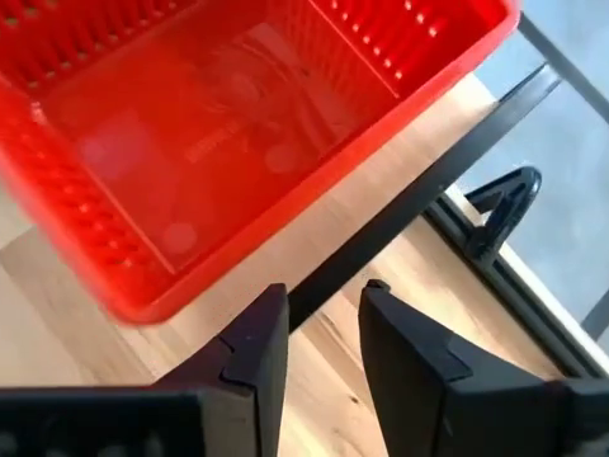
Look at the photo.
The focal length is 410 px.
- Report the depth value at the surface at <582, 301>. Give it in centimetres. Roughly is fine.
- 136 cm.
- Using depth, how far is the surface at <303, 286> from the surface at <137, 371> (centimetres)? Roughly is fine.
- 20 cm.
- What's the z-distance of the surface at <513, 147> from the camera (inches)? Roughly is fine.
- 57 in.
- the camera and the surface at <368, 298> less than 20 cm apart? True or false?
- True.
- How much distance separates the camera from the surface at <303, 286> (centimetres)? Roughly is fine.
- 14 cm.
